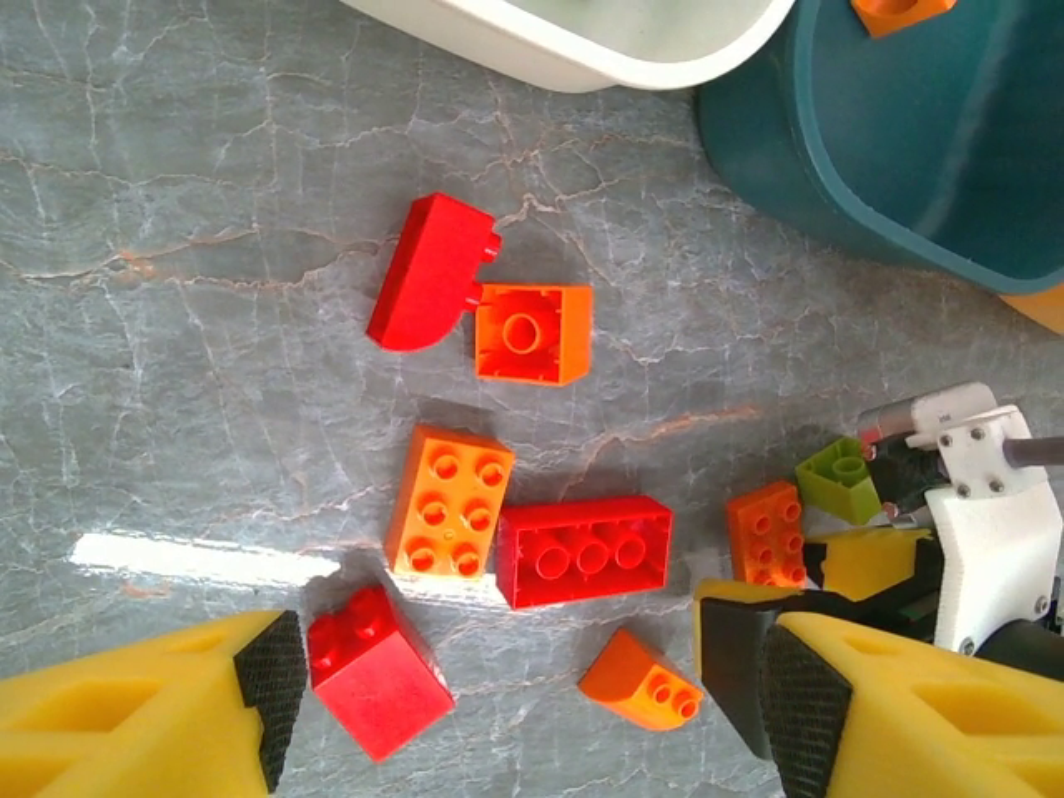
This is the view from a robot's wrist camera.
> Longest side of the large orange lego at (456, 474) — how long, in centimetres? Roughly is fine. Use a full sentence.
The real-world length of the large orange lego at (456, 474) comes to approximately 5cm.
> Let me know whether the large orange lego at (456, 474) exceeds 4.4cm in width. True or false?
False.
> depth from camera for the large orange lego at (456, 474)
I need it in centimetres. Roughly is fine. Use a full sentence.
The large orange lego at (456, 474) is at a depth of 21cm.
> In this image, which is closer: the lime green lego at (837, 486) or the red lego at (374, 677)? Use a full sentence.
The lime green lego at (837, 486) and the red lego at (374, 677) differ in depth, and the closer of them is the red lego.
